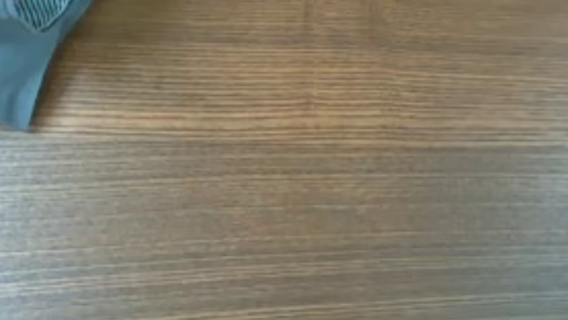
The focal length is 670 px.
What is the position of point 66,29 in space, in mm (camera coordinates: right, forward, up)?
(-97, 302, 59)

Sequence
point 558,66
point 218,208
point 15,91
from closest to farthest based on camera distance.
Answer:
point 15,91 < point 218,208 < point 558,66

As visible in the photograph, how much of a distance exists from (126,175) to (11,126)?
0.06m

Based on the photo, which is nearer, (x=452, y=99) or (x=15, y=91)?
(x=15, y=91)

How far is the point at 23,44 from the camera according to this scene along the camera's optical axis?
28.4cm

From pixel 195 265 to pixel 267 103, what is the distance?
8.8cm

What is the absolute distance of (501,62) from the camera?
14.32 inches

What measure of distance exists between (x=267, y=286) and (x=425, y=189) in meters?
0.10

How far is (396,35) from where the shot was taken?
356mm

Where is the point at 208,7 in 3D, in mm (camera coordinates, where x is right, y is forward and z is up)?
(-38, 340, 78)

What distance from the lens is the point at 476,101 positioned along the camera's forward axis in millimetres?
358

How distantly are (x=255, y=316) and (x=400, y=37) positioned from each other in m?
0.16

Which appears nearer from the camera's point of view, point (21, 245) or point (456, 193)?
point (21, 245)

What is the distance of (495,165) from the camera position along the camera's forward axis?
356 millimetres

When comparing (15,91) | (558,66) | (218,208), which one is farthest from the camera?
(558,66)

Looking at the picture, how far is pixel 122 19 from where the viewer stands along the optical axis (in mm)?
333

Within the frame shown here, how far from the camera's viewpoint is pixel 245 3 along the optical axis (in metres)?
0.34

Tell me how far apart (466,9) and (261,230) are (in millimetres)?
166

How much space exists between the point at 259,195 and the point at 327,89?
66 mm

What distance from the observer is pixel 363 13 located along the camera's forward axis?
35.4cm

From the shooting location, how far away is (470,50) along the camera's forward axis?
0.36 m

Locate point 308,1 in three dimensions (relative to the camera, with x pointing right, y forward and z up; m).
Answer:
(0.013, 0.350, 0.084)

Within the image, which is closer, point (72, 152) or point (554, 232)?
point (72, 152)
